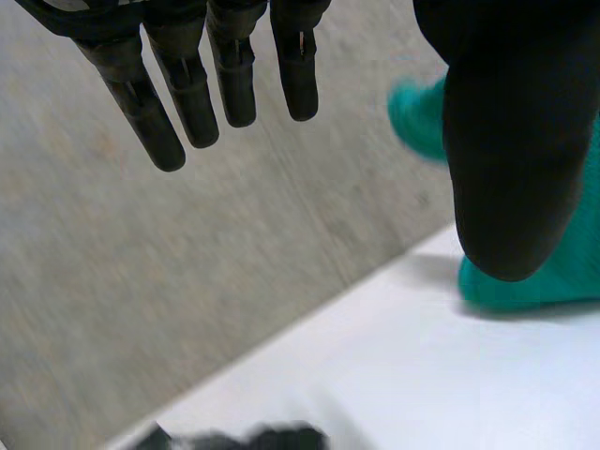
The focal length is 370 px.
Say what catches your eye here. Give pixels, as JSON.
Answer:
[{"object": "towel", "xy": [571, 271]}]

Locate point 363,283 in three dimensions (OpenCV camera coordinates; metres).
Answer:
(0.113, 0.101, 0.668)

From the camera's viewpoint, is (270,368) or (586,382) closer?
(586,382)

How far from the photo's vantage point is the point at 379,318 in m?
0.51

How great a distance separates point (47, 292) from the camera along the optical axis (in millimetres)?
547

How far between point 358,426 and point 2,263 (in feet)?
1.78

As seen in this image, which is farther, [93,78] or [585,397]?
[93,78]

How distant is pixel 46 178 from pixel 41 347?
0.25m

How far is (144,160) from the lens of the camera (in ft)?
1.92

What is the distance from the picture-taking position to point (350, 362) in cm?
43.8

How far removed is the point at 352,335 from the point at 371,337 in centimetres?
3.8

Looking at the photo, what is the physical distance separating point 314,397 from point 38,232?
467 millimetres

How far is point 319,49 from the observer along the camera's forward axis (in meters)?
0.67

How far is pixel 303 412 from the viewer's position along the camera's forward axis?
389 mm

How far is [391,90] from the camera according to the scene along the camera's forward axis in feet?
2.31

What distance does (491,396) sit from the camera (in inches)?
11.50

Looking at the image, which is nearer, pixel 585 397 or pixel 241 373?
pixel 585 397

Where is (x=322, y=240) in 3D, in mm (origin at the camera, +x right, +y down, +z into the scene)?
(38, 22, 663)
